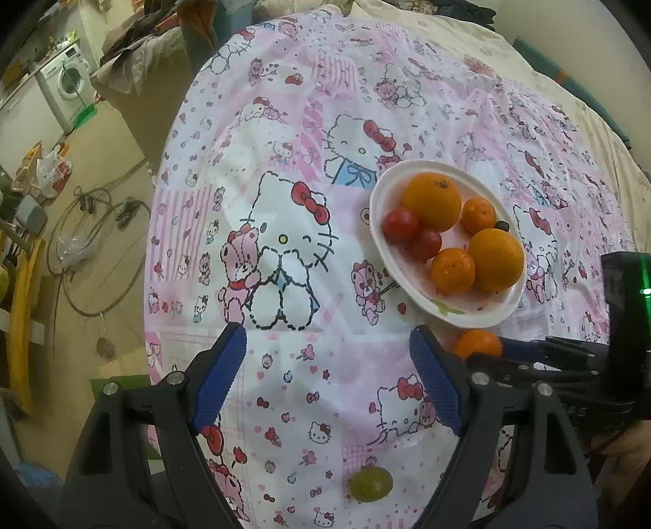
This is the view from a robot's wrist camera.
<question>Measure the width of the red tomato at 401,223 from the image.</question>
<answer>3.2 centimeters</answer>
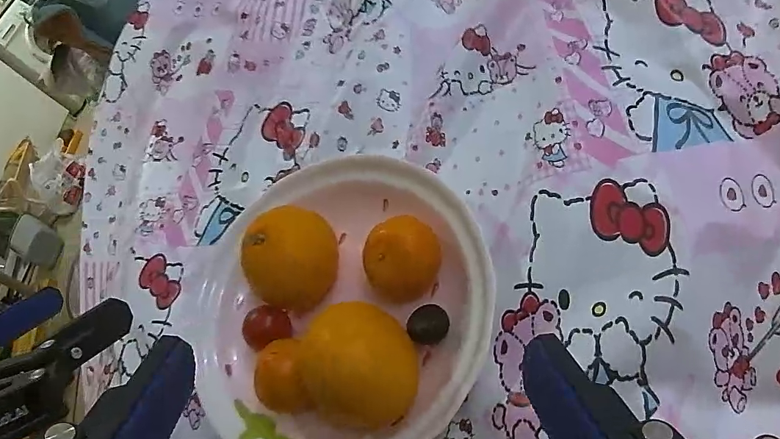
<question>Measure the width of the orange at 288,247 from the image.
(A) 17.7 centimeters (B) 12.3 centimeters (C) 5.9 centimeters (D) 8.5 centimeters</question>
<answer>C</answer>
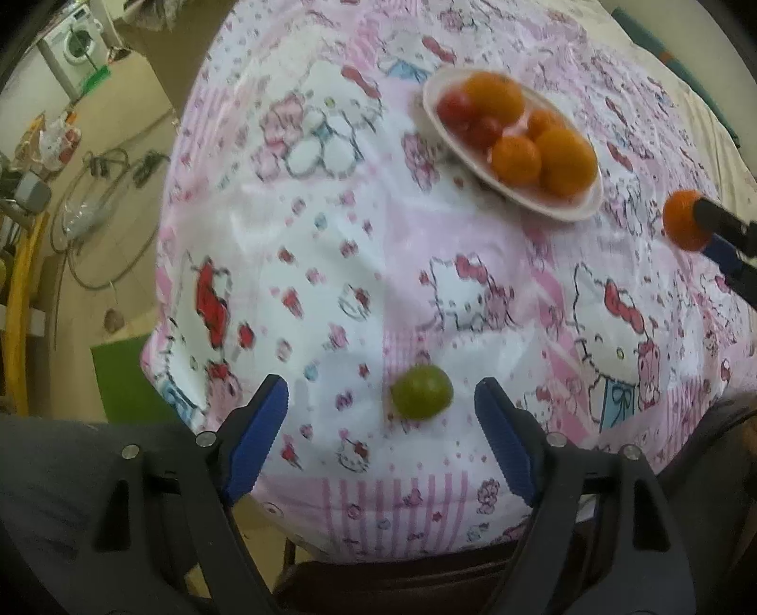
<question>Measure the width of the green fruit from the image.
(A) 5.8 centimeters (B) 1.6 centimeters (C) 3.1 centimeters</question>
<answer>C</answer>
